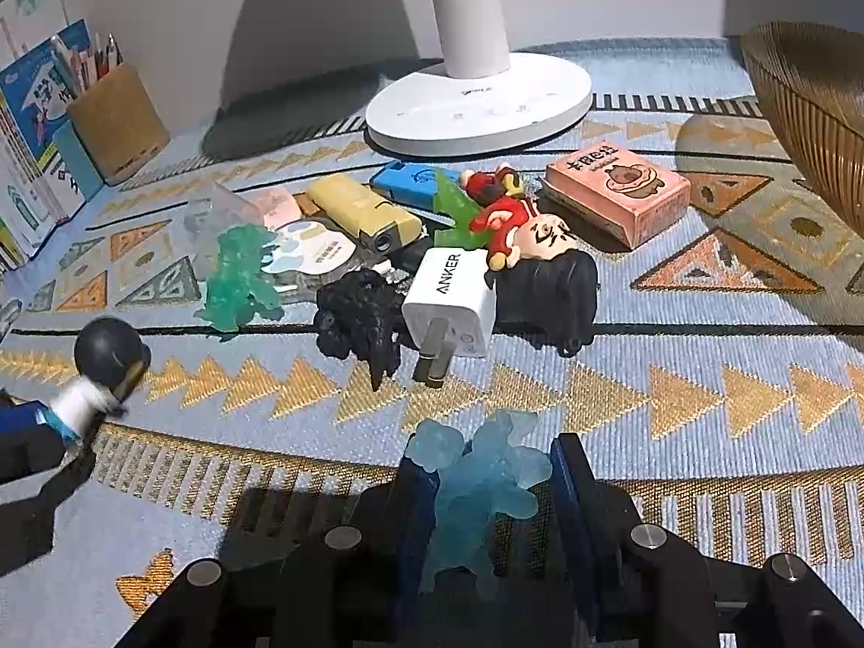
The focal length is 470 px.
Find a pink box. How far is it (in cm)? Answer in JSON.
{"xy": [633, 198], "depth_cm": 18.2}
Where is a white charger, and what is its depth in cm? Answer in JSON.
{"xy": [451, 301], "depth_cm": 14.8}
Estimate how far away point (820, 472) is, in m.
0.12
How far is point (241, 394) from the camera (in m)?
0.17
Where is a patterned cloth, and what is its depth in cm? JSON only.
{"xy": [776, 391], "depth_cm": 13.6}
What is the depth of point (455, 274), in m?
0.16
